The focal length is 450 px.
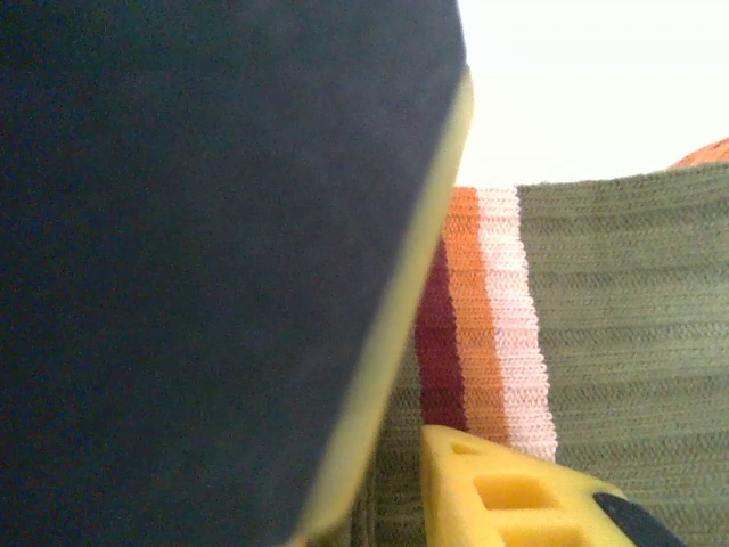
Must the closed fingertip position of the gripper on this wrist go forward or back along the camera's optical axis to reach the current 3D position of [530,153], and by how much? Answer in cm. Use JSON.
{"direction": "forward", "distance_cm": 2.6}

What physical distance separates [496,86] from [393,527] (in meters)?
0.113

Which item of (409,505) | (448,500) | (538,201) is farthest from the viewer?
(538,201)

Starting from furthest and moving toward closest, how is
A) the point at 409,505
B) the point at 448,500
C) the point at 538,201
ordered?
the point at 538,201, the point at 409,505, the point at 448,500

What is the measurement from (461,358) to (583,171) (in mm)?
60

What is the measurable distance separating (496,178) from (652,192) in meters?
0.040

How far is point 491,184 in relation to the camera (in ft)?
0.381

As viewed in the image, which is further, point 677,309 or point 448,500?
point 677,309

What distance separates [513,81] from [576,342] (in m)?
0.073

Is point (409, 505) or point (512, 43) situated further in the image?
point (512, 43)

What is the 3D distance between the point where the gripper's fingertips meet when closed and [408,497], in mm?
14

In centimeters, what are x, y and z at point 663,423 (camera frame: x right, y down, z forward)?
(6.7, 3.3, 10.0)

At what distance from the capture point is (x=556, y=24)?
12.7 cm

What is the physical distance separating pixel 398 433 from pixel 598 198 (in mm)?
78

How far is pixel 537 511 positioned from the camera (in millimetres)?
60

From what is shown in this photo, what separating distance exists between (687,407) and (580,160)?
6.5cm

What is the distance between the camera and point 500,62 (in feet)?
0.409

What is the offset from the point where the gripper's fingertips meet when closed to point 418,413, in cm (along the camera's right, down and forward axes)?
(1.1, -0.5, 0.7)

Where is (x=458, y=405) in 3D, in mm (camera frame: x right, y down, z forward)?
(21, 29, 101)

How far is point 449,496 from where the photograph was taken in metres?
0.065

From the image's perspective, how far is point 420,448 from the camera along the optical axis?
9.5 centimetres

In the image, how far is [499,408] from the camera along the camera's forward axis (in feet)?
0.329

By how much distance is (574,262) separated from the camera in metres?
0.110

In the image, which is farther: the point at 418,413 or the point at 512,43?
the point at 512,43

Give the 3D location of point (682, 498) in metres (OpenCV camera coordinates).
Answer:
(0.069, 0.048, 0.096)

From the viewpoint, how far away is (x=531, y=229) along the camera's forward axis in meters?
0.112
